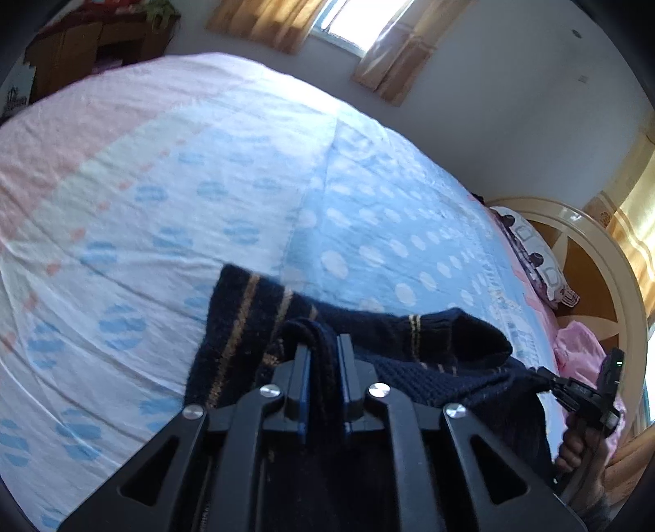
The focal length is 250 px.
Q1. what depth is the navy knitted garment at column 246, row 328 at
Measure in millimeters.
A1. 123

Q2. Can you tell me whether the spot at column 335, row 186 or the bed sheet at column 205, row 184 is closer to the camera?
A2. bed sheet at column 205, row 184

Q3. Which one is closer to the lens, the spot at column 127, row 385 or the spot at column 223, row 92, in this image?
A3. spot at column 127, row 385

Q4. Would you say the spot at column 532, row 289 is behind the spot at column 326, row 135, depth-wise, from the camera's view?
A4. Yes

Q5. The spot at column 145, row 385 — depth, in millimeters?
A5. 99

Q6. Depth to the spot at column 298, row 392, please. Measure in millimeters.
A6. 78

Q7. How far are the spot at column 326, row 135 and the navy knitted garment at column 246, row 328 from each other, in millimeters?
A7. 444

Q8. how far between the bed sheet at column 205, row 184 and the spot at column 335, row 186
Measure in millimeters.
A8. 177

